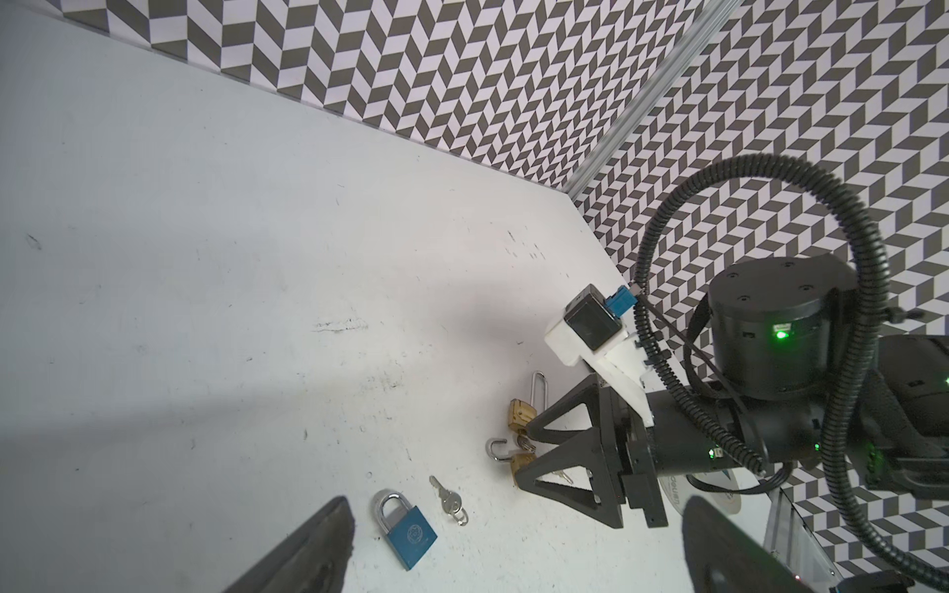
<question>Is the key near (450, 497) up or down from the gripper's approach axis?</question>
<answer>In the gripper's frame, pointing straight at the key near (450, 497) requires the gripper to move down.</answer>
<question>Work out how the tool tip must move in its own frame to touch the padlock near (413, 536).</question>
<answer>It's 6.2cm left, 11.8cm down and 7.1cm forward in the gripper's frame.</answer>
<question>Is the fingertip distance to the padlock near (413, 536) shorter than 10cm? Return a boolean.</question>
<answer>false</answer>
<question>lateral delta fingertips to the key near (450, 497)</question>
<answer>Looks like 4.4cm left.</answer>
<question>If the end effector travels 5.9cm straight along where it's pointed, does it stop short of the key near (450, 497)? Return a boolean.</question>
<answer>true</answer>
